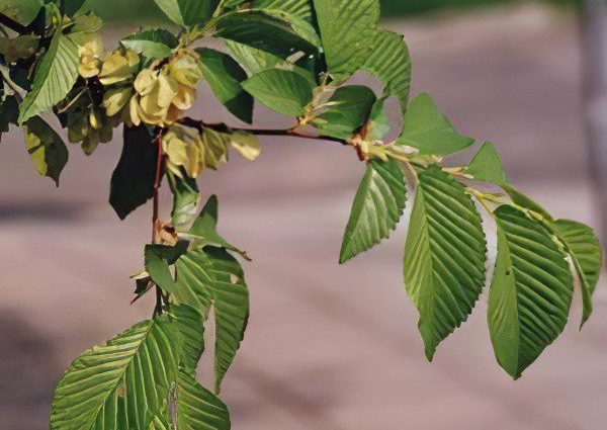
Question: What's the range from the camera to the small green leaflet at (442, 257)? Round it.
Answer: 0.41 m.

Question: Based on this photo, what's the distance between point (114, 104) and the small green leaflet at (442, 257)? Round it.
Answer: 0.11 m.

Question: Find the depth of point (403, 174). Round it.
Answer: 0.42 m.

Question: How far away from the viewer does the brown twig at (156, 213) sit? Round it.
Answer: 0.42 m.

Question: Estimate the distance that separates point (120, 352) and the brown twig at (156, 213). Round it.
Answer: 0.04 m.

